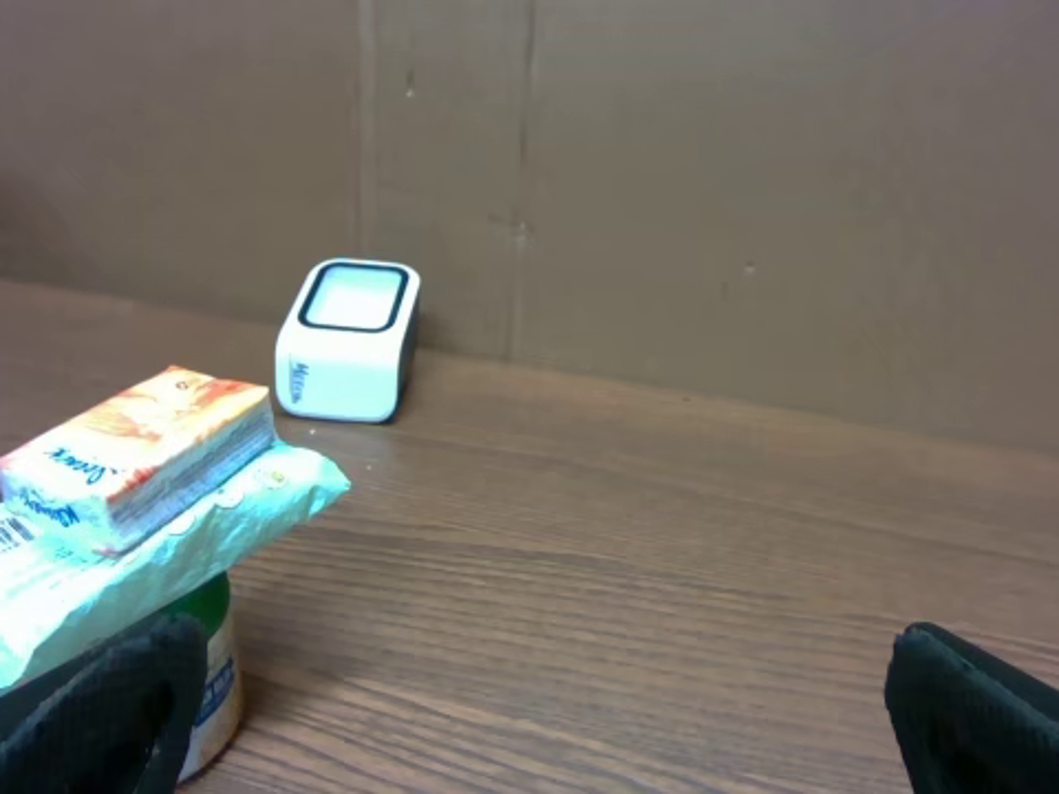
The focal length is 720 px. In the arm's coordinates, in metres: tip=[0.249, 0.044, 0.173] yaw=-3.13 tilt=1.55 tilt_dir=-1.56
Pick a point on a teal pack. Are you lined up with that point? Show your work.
Teal pack: pixel (14, 598)
Where the gripper would land if it went straight down: below the image
Offset right in the image ≈ -0.149 m
Offset up in the image ≈ 0.088 m
Image right, in the arm's axes = (cos(yaw), sin(yaw)) = (cos(-3.13), sin(-3.13)) = (-1.000, -0.012)
Image up, in the arm's axes = (-sin(yaw), cos(yaw)) = (0.012, -1.000)
Move = offset right × image right + offset up × image up = -0.149 × (-1.000, -0.012) + 0.088 × (0.012, -1.000) = (0.150, -0.086) m
Target = tip + move = (0.249, 0.044) + (0.150, -0.086) = (0.399, -0.042) m
Distance to move = √(0.150² + (-0.086)²) = 0.173 m
Lined up (within 0.02 m)? 0.173 ≥ 0.02, so no
